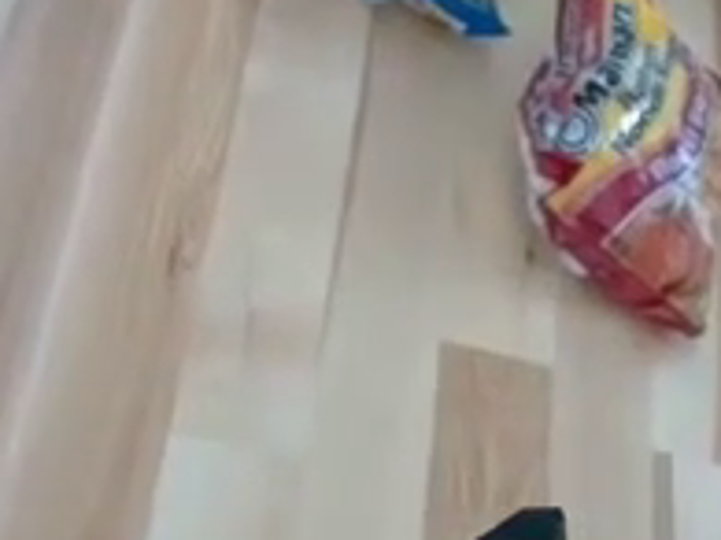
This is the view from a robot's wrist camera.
1. The spot at pixel <20, 319> closer than 270mm to the lens?
No
2. What's the camera depth reading for the spot at pixel <149, 316> in mm?
432mm from the camera.
3. So how far away from us is the spot at pixel <260, 338> in this picture in mm?
I'd say 440mm.
4. Need the closer of the spot at pixel <190, 49> and the spot at pixel <112, 405> to the camera.
The spot at pixel <112, 405> sits closer.
5. distance camera the spot at pixel <234, 216>
Answer in mm.
Estimated at 460mm.
6. dist the spot at pixel <190, 49> to the spot at pixel <471, 238> in mm?
126mm
7. Estimate the camera's range to the spot at pixel <471, 238>. Answer in mm.
486mm from the camera.
8. In the actual world, the spot at pixel <20, 319> is how far from the spot at pixel <234, 216> in mm?
82mm
